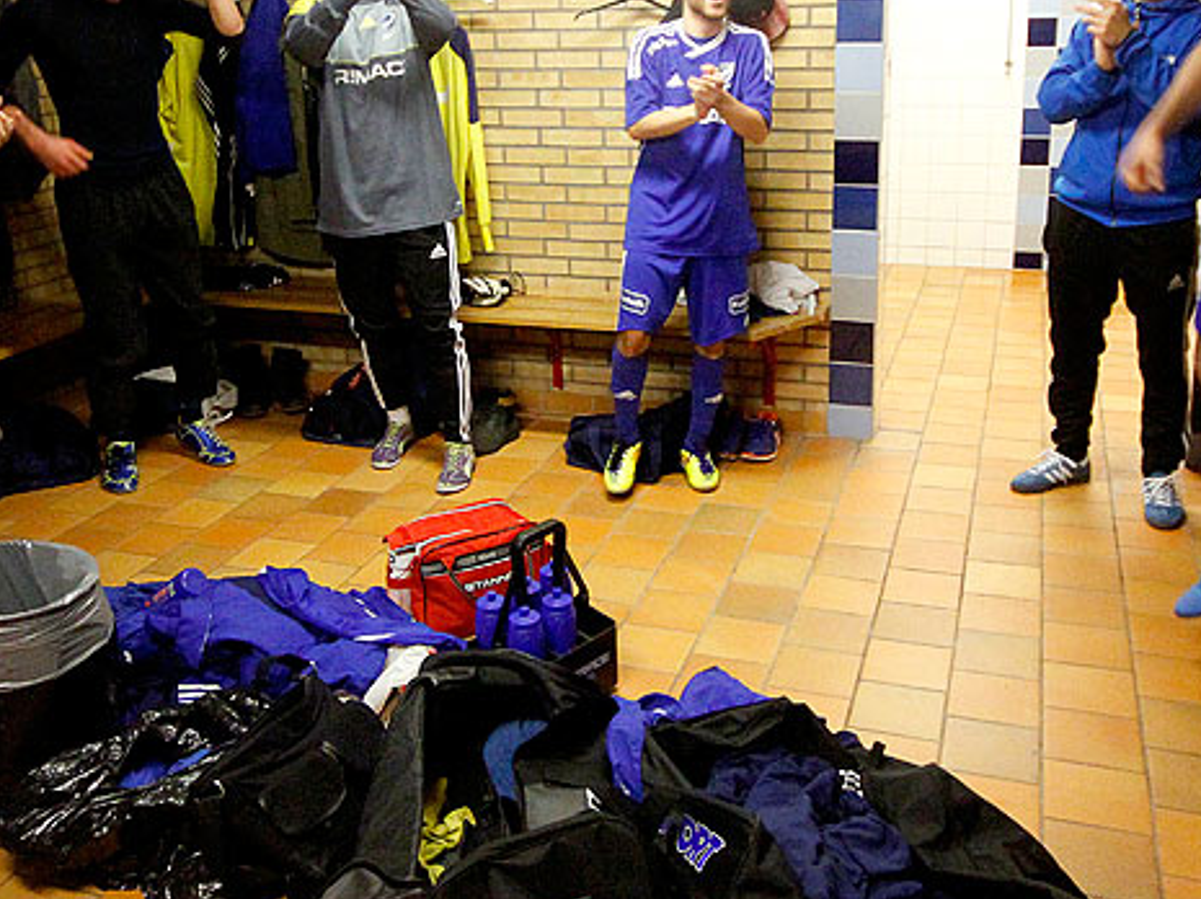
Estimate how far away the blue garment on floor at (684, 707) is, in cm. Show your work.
Edges: (614, 785), (741, 681)
Actual size ~ 34.0 cm
Size in pixels = sqrt((741 - 614)**2 + (785 - 681)**2) = 164 px
Focal length ~ 1250 px
Distance from the camera = focal length * actual size / size in pixels = 1250 * 34.0 / 164 = 259.1 cm
